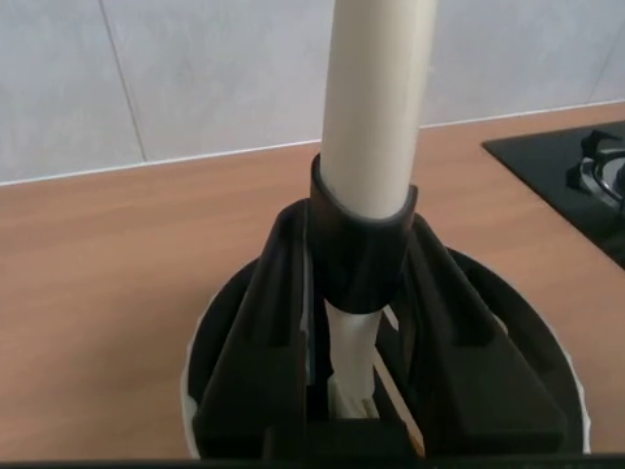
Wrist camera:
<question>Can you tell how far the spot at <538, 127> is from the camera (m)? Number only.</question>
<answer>0.689</answer>
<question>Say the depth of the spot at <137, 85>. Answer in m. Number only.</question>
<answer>0.553</answer>
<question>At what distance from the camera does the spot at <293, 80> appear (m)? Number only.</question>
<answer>0.598</answer>
